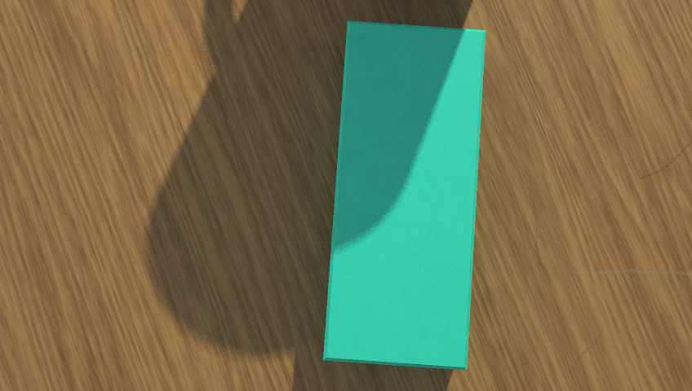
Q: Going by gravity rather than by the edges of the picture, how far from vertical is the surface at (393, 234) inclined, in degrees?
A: 90
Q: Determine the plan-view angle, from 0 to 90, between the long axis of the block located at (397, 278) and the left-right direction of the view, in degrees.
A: 86
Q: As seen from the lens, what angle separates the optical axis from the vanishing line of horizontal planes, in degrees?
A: 85
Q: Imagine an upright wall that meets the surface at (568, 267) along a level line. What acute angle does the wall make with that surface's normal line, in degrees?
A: 0
